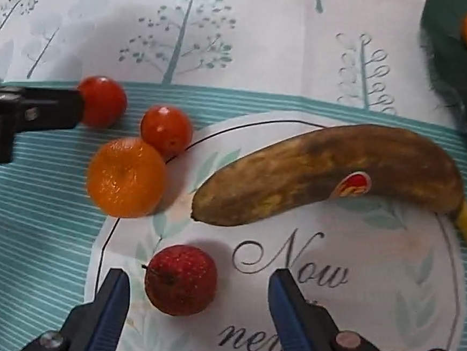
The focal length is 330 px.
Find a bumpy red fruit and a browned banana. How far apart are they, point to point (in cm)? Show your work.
Bumpy red fruit: pixel (179, 279), depth ≈ 13.4 cm
Browned banana: pixel (332, 174), depth ≈ 13.5 cm
Difference across the image ≈ 8.0 cm
Depth difference = 13.5 - 13.4 = 0.1 cm
Total distance = √(difference across the image² + depth difference²) = √(8.0² + 0.1²) = 8.0 cm
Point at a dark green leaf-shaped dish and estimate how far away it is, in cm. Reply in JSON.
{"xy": [445, 1], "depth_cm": 17.3}
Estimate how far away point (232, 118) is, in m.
0.189
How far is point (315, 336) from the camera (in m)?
0.080
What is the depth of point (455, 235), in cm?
13.9
